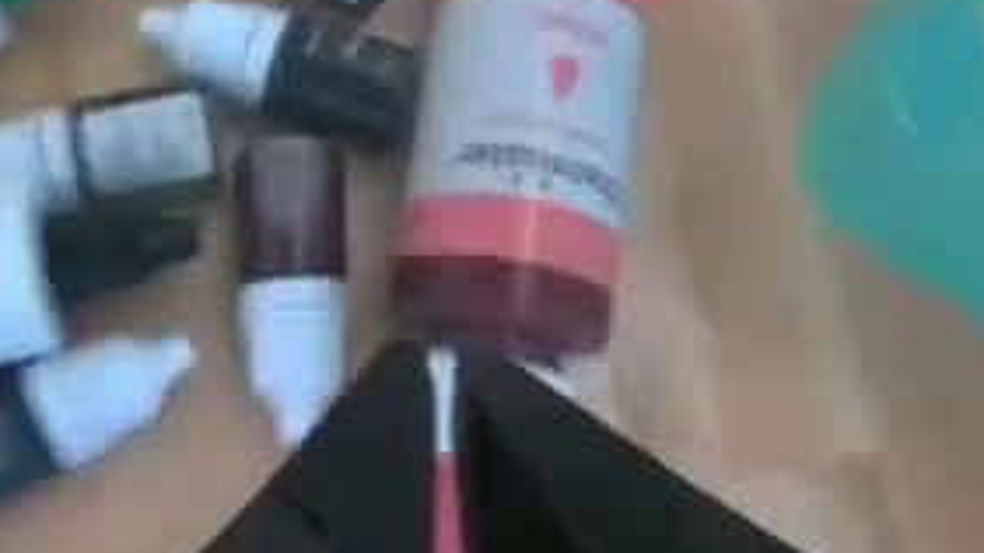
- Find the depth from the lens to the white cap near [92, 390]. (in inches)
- 7 inches
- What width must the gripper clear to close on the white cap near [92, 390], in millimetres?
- 15 millimetres
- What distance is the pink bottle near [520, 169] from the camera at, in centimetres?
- 17 centimetres
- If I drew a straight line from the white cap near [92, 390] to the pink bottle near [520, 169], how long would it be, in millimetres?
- 73 millimetres
